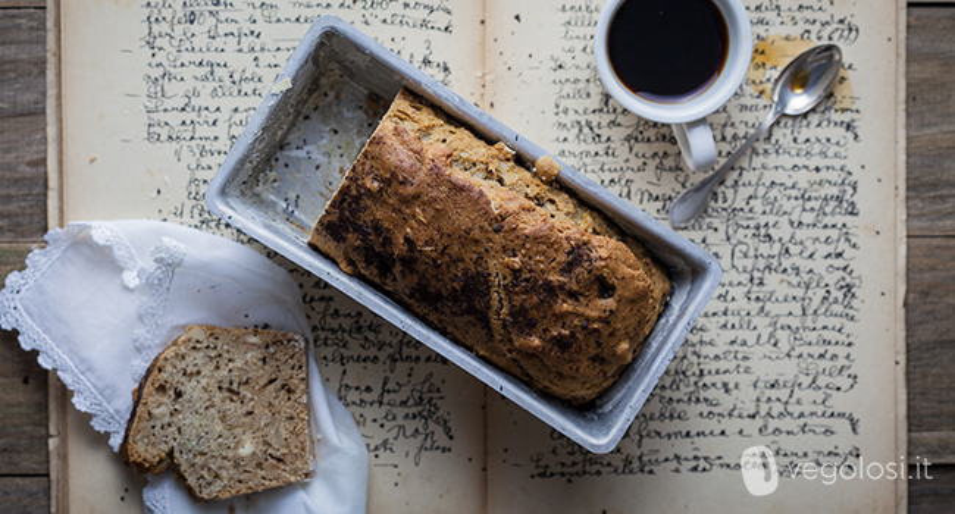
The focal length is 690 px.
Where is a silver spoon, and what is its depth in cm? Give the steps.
Pixel: (785, 102)
Edge pixels: (672, 223), (838, 47)
Size in the image = √((838 - 672)² + (223 - 47)²) = 242 px
Physical size ≈ 13.7 cm
Distance from the camera = focal length × physical size / size in the image = 690 × 13.7 / 242 = 39.1 cm
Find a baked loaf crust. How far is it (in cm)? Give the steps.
Pixel: (492, 253)
Edge pixels: (354, 165), (639, 347)
Size in the image = √((639 - 354)² + (347 - 165)²) = 338 px
Physical size ≈ 15.7 cm
Distance from the camera = focal length × physical size / size in the image = 690 × 15.7 / 338 = 32.1 cm
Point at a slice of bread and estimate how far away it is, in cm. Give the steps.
Pixel: (224, 411)
Edge pixels: (121, 448), (307, 384)
Size in the image = √((307 - 121)² + (448 - 384)²) = 197 px
Physical size ≈ 10.6 cm
Distance from the camera = focal length × physical size / size in the image = 690 × 10.6 / 197 = 37.1 cm
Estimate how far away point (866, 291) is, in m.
0.396
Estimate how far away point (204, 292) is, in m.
0.375
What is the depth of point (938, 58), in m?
0.395
